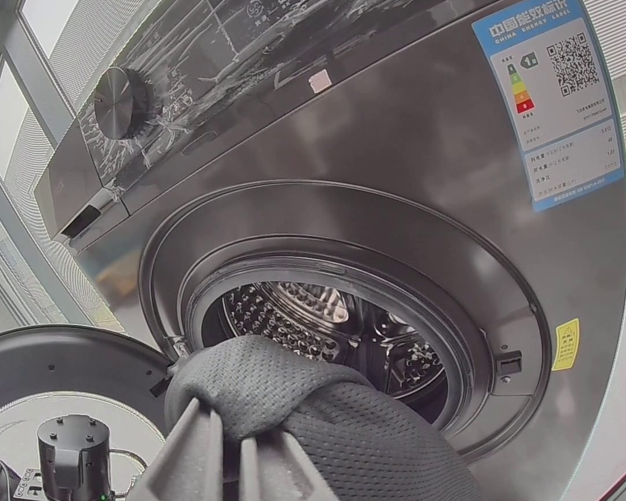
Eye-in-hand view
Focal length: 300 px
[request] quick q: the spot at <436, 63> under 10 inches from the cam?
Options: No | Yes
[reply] Yes
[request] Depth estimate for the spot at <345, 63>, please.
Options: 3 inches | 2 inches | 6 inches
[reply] 6 inches
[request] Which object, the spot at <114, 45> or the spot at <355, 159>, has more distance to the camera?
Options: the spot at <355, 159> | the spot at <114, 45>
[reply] the spot at <114, 45>
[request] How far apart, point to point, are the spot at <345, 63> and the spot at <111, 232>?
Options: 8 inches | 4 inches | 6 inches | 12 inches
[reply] 12 inches
